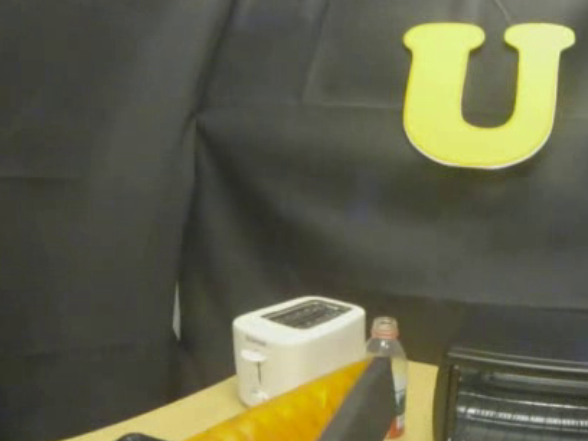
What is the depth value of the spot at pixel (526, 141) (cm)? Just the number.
74.0
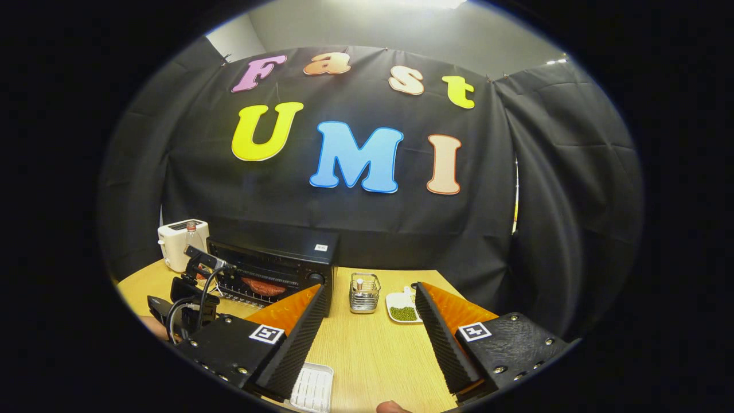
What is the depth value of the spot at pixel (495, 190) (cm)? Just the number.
70.6
